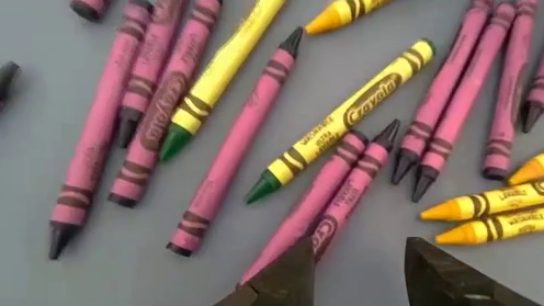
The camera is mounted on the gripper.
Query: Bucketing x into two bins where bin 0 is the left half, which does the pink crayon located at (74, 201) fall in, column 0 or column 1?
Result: column 0
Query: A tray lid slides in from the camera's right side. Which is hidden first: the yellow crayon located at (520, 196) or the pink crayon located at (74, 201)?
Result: the yellow crayon
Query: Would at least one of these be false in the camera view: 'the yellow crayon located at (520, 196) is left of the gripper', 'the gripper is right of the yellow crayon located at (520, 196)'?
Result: yes
